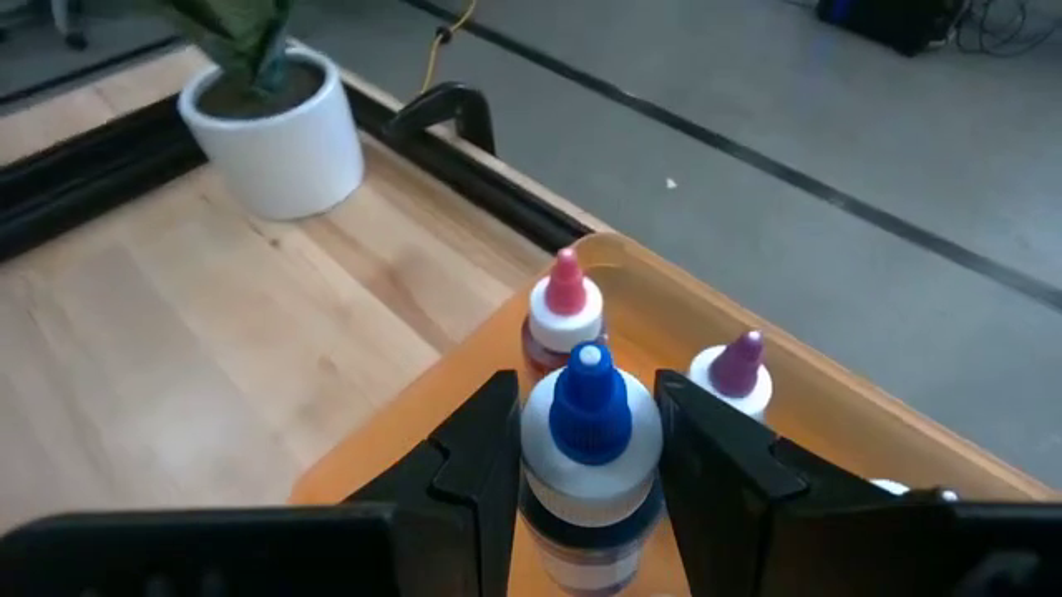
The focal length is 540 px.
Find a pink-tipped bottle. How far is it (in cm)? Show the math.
Pixel: (566, 304)
Edges: (522, 334), (596, 286)
Apparent size = sqrt((596 - 522)^2 + (334 - 286)^2) = 88 px
Actual size: about 3.4 cm
Distance = focal length * actual size / apparent size = 540 * 3.4 / 88 = 20.9 cm
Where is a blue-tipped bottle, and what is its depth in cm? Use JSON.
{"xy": [591, 433], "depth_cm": 9.0}
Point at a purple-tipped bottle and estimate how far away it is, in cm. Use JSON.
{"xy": [727, 372], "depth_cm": 17.0}
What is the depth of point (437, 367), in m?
0.21
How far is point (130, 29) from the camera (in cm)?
223.7
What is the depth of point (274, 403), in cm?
27.9
